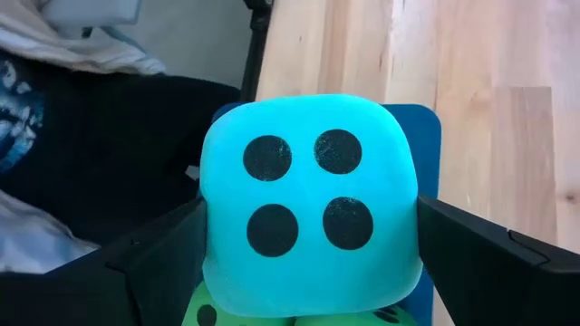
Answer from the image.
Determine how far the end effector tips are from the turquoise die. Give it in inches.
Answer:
Around 0.6 in, I'd say.
